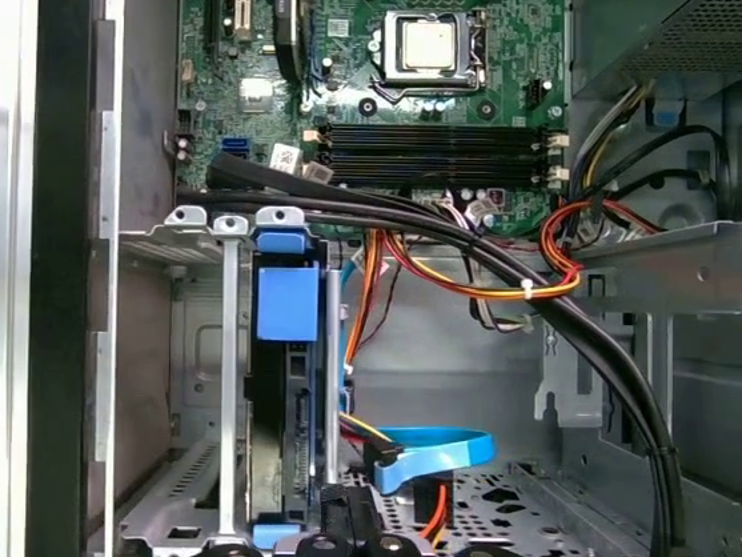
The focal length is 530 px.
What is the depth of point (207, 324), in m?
0.347
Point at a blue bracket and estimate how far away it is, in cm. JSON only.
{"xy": [436, 449], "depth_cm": 16.1}
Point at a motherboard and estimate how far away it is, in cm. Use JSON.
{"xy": [414, 85], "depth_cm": 33.3}
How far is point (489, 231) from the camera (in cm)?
32.7
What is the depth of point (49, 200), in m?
0.175
